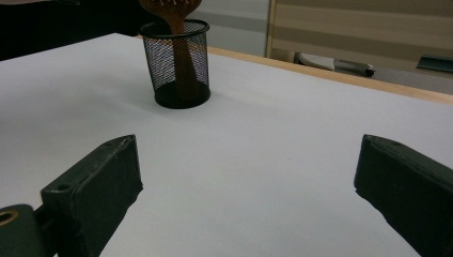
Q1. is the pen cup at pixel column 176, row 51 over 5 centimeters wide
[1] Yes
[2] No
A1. 1

